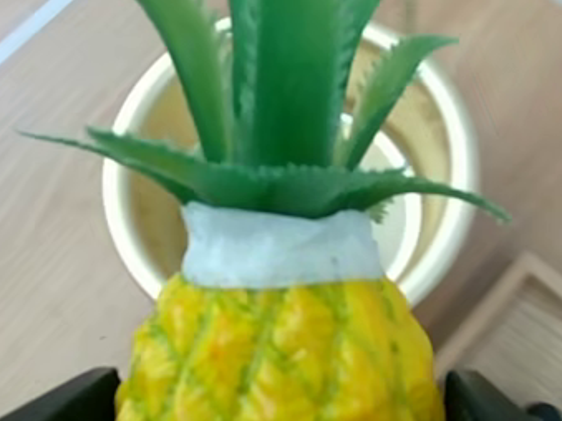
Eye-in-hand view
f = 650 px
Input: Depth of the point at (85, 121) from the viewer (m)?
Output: 0.394 m.
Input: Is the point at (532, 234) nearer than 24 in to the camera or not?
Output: Yes.
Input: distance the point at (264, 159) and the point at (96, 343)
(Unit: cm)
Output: 28.0 cm.
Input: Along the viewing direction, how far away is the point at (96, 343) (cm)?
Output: 34.9 cm.
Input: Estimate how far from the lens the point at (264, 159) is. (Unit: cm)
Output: 9.6 cm.
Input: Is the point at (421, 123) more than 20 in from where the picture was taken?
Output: No.
